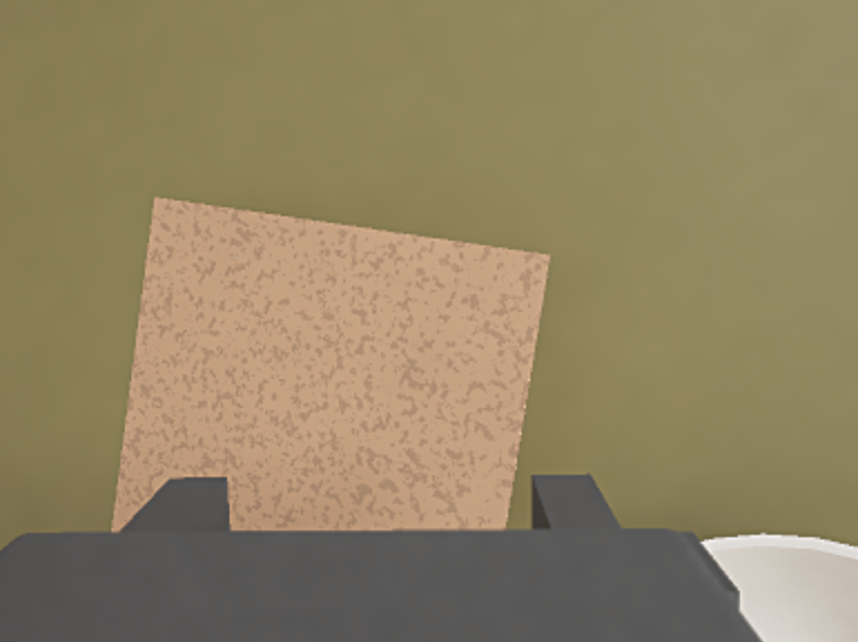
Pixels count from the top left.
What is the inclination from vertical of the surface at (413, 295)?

80 degrees

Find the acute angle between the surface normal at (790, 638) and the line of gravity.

0 degrees

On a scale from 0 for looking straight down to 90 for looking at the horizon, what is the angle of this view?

10 degrees

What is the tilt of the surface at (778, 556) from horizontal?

54 degrees

